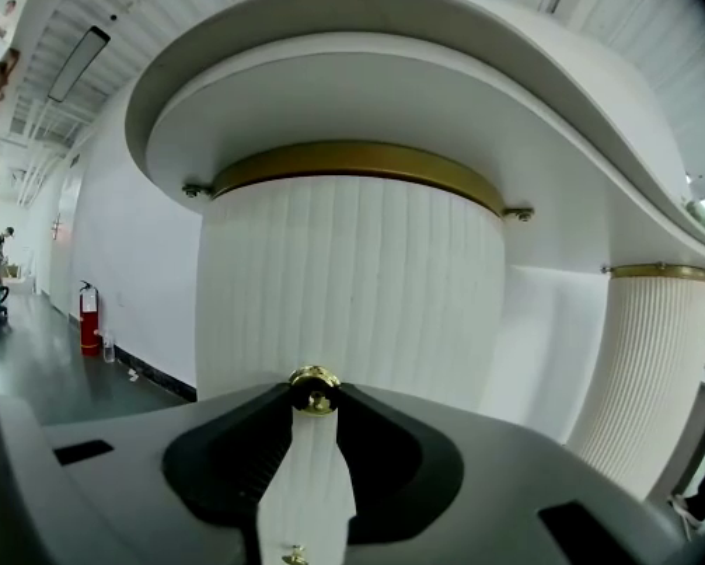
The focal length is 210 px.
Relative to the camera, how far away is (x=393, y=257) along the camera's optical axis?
136mm

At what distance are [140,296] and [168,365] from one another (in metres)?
0.402

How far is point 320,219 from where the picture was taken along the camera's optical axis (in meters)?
0.132

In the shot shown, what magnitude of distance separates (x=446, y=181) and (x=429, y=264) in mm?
61

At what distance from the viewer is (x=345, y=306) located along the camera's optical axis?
13.6 cm

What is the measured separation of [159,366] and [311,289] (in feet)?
4.008

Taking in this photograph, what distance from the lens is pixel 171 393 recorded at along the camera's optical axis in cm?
75.7

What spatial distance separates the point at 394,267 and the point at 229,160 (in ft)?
0.474

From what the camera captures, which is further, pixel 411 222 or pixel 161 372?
pixel 161 372

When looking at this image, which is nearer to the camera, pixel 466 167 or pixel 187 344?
pixel 466 167

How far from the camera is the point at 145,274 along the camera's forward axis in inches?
30.49

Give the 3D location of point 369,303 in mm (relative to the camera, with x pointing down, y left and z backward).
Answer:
(13, -11, -137)

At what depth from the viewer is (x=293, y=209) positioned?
0.130m

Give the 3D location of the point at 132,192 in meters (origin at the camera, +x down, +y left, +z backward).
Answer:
(-0.547, 1.284, -0.797)

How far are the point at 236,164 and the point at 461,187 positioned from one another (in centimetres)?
16.6

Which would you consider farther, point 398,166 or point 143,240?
point 143,240

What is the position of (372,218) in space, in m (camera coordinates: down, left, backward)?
(-0.041, -0.013, -0.134)

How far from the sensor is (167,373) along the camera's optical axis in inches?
30.18

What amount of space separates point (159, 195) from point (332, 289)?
1.239 metres

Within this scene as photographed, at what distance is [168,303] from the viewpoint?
2.486ft

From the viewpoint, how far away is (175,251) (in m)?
0.747
